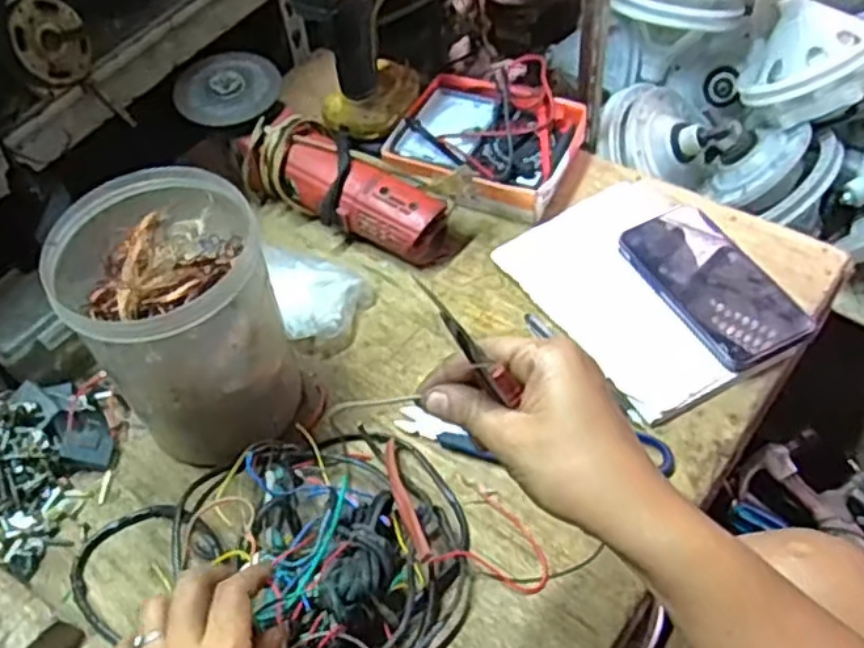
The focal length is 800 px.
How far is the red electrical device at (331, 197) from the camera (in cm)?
71.9
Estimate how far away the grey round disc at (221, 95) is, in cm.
73.3
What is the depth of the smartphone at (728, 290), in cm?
64.7
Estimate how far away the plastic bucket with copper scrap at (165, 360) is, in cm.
57.2
